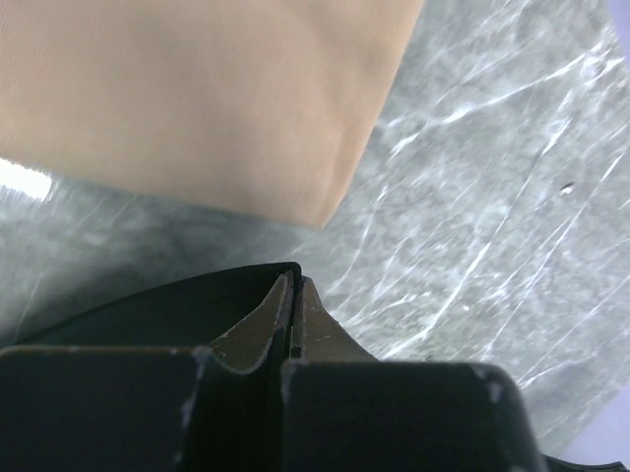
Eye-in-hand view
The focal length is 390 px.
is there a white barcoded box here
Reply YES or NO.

NO

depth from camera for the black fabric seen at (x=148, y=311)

21.0cm

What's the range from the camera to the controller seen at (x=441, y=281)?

I can't answer that: there isn't a controller in the photo.

